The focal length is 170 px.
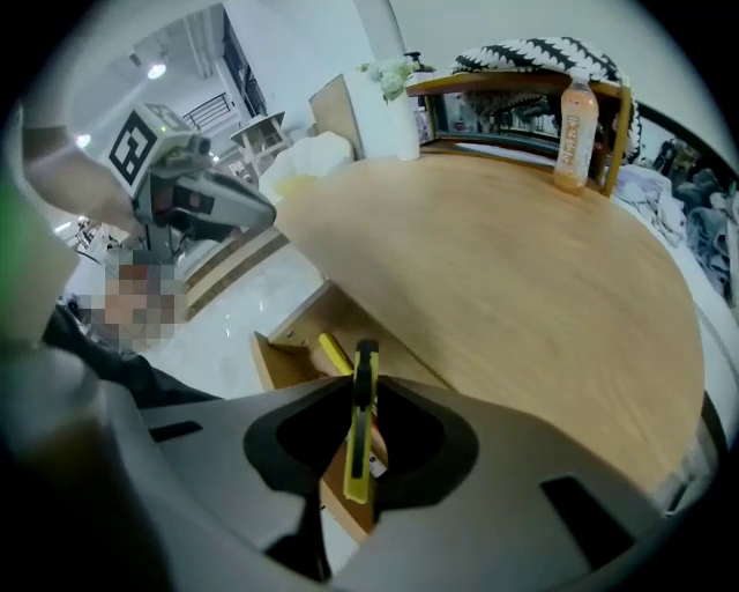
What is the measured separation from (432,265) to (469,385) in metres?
0.107

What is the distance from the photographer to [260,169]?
1.483 meters

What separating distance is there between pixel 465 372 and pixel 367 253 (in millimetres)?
151

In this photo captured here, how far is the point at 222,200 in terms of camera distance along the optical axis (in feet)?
0.395

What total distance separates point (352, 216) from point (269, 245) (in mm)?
1271

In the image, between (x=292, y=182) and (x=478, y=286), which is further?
(x=292, y=182)

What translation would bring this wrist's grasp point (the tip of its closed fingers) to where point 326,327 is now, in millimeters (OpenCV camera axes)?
(-59, 3, 164)

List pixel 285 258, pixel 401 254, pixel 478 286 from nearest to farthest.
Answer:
pixel 478 286, pixel 401 254, pixel 285 258

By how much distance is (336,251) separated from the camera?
21.8cm

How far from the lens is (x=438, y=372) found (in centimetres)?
10.2

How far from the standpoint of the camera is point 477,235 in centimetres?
16.9

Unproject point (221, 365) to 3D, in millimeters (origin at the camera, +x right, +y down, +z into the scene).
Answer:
(-818, 411, 764)

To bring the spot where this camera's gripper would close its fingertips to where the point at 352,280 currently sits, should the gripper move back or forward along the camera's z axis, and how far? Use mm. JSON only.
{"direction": "forward", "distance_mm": 70}

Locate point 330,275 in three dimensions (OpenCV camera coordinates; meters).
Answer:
(-0.041, -0.018, 0.191)

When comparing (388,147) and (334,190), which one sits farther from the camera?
(388,147)

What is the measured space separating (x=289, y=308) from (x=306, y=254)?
752 mm

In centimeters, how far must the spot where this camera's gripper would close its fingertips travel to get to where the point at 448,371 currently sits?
5.9

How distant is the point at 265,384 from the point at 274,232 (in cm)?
145.8

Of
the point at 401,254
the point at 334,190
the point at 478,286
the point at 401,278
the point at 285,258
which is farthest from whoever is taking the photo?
the point at 285,258

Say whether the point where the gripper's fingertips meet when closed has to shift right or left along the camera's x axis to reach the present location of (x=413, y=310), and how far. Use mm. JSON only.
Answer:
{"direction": "right", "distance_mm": 44}

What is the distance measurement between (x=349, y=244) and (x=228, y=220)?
14.0cm

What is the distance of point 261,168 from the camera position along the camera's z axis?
1.502 meters

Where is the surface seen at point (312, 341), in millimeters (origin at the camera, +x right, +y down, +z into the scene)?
(-88, 79, 267)

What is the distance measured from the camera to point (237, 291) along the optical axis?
1.130m

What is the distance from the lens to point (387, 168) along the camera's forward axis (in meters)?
0.425

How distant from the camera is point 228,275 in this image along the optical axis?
3.781 feet

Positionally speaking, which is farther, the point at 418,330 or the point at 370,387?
the point at 418,330
